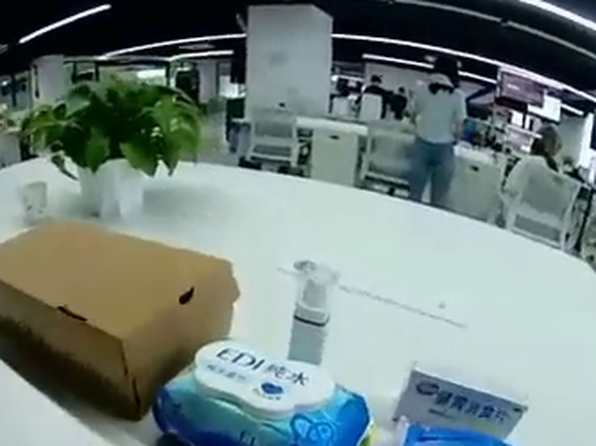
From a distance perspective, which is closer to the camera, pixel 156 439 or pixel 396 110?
pixel 156 439

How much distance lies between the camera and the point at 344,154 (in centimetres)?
326.5

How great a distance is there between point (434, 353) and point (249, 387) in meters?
0.26

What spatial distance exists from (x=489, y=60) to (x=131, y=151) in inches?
256.21

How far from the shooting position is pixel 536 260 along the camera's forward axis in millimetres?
777

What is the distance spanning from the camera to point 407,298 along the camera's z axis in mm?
523

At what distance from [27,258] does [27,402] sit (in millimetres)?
162

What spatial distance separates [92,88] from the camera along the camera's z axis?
0.59m

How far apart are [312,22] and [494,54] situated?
3015 mm

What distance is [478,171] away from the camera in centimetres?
292.1

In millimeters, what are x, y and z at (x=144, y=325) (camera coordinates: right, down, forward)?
(-114, 74, 256)

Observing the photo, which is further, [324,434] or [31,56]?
[31,56]

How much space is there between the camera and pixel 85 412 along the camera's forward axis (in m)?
0.26

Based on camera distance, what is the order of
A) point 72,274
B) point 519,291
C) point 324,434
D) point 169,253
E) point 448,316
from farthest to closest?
point 519,291 > point 448,316 > point 169,253 > point 72,274 > point 324,434

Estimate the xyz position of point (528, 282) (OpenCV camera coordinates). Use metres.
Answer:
(0.464, 0.087, 0.649)

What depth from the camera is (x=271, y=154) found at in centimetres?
355.1

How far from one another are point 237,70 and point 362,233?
5758 mm

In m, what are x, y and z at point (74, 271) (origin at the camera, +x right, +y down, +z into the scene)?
(-0.214, 0.040, 0.318)

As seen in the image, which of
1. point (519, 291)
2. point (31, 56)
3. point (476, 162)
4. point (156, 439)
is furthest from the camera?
point (31, 56)

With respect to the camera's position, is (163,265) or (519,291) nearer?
(163,265)

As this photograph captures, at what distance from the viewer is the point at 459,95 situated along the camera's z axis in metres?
2.56

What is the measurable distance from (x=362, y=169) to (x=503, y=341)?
298.5 centimetres

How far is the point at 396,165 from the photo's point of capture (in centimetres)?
328.7
